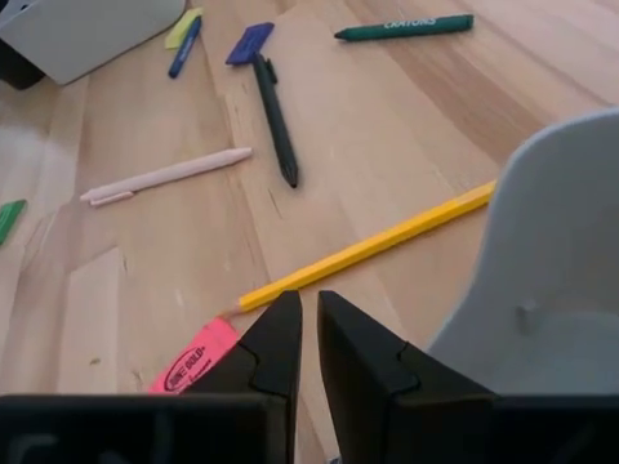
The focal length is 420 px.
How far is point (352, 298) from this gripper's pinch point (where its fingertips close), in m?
0.072

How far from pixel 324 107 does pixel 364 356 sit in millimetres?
206

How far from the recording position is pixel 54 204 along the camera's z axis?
322 millimetres

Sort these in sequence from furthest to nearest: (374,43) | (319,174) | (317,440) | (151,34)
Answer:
1. (151,34)
2. (374,43)
3. (319,174)
4. (317,440)

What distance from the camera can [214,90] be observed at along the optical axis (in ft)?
1.042

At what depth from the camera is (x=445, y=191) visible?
7.49 inches

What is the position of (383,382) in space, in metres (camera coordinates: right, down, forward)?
(0.011, 0.023, 0.065)

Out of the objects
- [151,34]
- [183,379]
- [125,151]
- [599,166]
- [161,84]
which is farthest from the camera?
[151,34]

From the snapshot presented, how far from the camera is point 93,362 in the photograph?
21.4 centimetres

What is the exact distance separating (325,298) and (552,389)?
0.273 feet

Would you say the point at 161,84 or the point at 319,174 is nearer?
the point at 319,174

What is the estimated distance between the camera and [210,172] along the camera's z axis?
264 millimetres

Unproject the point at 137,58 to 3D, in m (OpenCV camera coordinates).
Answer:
(-0.177, -0.178, 0.414)

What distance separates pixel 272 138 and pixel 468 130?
0.356ft

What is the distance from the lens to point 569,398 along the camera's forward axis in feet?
0.125

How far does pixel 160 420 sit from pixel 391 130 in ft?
0.685

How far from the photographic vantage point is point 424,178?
19.8 cm

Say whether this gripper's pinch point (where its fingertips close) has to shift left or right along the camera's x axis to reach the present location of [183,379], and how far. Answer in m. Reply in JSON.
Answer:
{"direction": "left", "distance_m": 0.059}

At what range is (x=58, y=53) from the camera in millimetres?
410

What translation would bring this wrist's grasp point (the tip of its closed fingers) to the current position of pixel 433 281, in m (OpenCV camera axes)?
(0.047, 0.000, 0.060)

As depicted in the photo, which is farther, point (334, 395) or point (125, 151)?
point (125, 151)

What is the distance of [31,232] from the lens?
0.313m

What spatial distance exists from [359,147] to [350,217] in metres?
0.045

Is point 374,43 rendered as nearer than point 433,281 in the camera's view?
No

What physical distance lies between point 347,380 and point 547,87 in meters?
0.181

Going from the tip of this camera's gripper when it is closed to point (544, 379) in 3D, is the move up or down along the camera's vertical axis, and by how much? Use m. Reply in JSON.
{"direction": "down", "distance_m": 0.026}

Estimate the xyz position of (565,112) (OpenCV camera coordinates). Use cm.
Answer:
(11.0, -5.2, 18.9)
